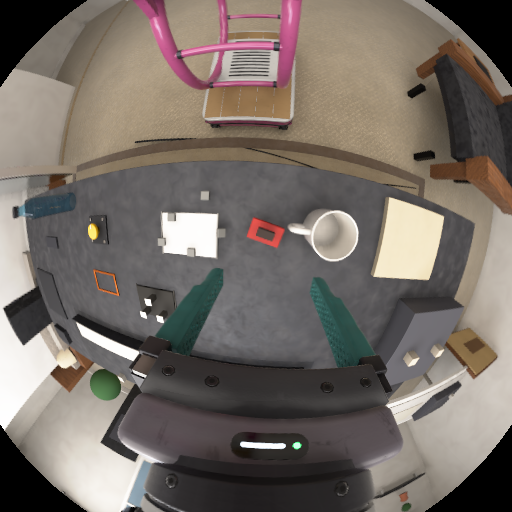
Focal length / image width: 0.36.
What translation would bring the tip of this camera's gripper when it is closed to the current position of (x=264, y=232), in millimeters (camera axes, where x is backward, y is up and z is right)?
(-197, 70, 6)

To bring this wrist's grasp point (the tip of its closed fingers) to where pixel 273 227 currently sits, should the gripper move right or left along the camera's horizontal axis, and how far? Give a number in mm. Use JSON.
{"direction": "right", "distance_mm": 26}

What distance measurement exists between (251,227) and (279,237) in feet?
0.204

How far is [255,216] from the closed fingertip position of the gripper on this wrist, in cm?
25.0

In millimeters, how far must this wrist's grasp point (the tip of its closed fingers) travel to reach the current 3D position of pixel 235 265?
269

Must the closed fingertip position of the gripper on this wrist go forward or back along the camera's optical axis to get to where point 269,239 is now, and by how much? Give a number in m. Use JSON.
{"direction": "forward", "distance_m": 0.200}

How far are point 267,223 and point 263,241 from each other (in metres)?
0.039

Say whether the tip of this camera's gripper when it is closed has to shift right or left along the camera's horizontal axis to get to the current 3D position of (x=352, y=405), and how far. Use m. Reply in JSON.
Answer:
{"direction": "right", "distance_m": 0.019}

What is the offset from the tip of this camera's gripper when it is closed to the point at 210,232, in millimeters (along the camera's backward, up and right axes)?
(-234, 75, -112)

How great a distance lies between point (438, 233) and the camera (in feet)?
1.132

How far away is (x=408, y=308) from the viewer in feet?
1.240

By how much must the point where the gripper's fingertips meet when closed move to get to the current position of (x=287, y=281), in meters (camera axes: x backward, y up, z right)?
(-0.267, -0.038, 0.064)

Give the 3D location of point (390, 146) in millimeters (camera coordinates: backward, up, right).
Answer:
(-892, 770, 946)

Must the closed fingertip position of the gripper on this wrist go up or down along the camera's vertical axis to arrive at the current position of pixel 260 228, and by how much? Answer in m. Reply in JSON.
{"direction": "up", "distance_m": 0.077}

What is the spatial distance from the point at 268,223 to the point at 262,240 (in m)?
0.038

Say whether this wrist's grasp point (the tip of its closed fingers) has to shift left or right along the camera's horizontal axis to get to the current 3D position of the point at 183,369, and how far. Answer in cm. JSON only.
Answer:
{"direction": "left", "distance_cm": 3.5}

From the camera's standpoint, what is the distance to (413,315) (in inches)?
13.84

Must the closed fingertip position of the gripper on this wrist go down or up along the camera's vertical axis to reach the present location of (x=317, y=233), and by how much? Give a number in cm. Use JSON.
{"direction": "up", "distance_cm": 7.2}

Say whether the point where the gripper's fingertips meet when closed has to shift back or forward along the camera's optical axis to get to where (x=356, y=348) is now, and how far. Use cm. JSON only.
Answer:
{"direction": "back", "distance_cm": 9.2}

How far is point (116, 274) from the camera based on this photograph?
18.33 inches
